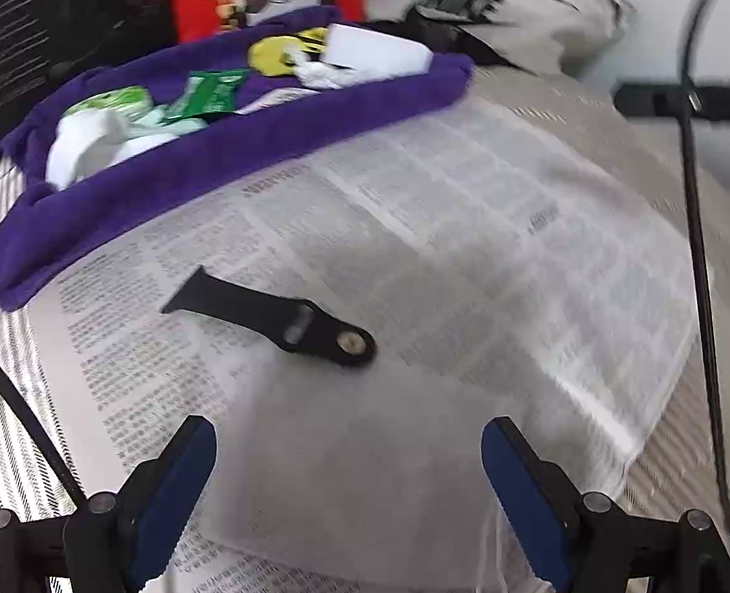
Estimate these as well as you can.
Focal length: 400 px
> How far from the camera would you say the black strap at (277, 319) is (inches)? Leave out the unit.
6.4
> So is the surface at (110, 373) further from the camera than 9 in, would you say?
no
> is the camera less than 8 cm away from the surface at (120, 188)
no
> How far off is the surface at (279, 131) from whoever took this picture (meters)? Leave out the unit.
0.221
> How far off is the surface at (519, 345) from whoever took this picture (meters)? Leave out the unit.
0.168
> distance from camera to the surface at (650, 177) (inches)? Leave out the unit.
11.8
